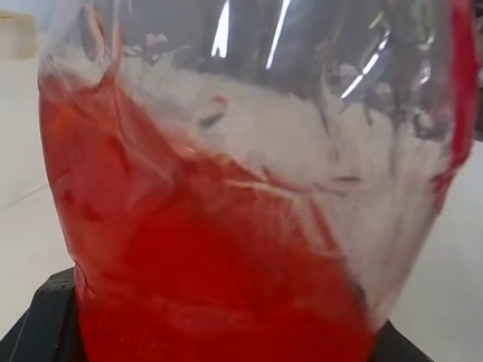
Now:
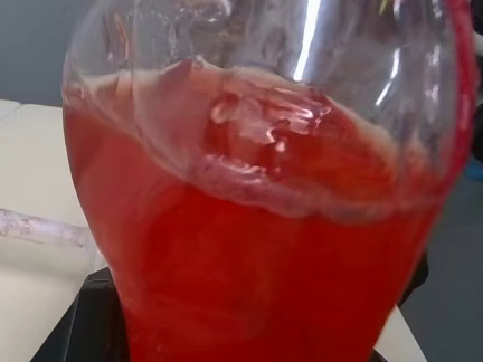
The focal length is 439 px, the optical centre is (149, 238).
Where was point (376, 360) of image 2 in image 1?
on the gripper
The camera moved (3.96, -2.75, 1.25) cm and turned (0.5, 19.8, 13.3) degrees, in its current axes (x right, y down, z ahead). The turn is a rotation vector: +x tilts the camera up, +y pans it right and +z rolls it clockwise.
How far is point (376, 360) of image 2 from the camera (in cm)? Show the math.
Same point in image 1: it moves with the camera, so can't triangulate
Estimated depth ≈ 7.0 cm
